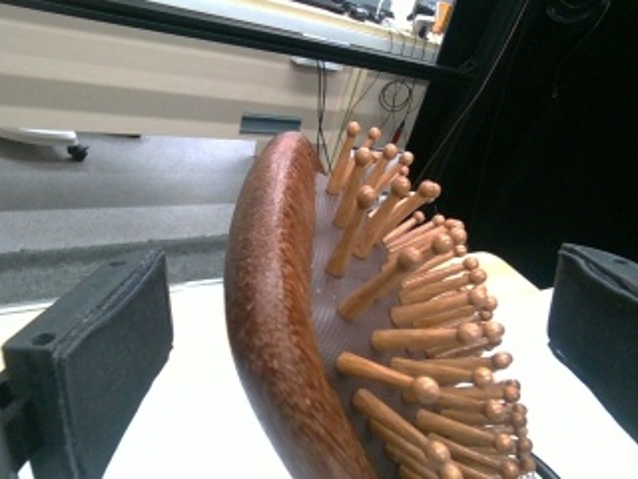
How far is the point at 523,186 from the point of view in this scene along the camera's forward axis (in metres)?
1.399

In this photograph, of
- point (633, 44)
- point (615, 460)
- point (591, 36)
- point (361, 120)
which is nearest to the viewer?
point (615, 460)

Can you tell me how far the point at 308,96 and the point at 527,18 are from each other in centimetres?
65.6

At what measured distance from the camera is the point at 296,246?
68 millimetres

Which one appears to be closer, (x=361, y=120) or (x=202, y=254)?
(x=202, y=254)

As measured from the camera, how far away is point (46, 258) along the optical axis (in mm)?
1166

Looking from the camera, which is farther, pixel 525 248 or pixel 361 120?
pixel 361 120

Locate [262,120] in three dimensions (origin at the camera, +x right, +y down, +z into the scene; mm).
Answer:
(-182, -381, 1388)

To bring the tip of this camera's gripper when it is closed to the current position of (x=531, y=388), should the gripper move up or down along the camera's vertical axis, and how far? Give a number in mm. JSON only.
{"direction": "down", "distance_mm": 115}

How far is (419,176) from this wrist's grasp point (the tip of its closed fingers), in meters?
1.366

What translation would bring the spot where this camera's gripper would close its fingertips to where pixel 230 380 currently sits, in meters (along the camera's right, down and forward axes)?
(-0.067, 0.085, 0.170)

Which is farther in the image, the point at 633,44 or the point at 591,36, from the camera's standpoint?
the point at 591,36

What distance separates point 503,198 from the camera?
1.464 metres

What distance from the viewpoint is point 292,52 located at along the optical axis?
0.945m

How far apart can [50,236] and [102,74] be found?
1.619ft

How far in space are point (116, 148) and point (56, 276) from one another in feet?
2.627

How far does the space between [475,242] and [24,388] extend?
161.6cm

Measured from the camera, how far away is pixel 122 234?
4.381 ft

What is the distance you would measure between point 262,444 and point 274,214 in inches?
8.71

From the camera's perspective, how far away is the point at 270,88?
1326mm

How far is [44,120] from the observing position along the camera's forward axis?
1.103 metres

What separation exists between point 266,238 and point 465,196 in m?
1.482

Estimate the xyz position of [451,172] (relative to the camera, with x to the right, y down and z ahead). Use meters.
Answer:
(0.419, -0.212, 1.373)

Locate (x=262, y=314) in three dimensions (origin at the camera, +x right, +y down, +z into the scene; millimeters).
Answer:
(-8, 10, 59)

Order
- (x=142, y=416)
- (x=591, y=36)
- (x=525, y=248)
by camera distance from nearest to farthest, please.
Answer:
(x=142, y=416) → (x=591, y=36) → (x=525, y=248)

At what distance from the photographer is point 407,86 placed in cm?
156.1

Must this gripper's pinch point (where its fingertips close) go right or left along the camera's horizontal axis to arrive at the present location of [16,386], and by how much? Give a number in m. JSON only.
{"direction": "left", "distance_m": 0.049}
